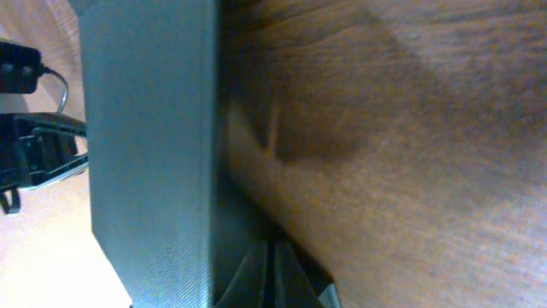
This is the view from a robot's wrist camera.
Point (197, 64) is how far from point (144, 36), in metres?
0.051 m
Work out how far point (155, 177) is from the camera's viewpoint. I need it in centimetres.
11.9 cm
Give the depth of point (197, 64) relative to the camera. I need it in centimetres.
8.8 cm
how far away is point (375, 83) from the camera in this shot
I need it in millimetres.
73 mm
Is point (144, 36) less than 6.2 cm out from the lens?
no
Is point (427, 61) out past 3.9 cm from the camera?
yes
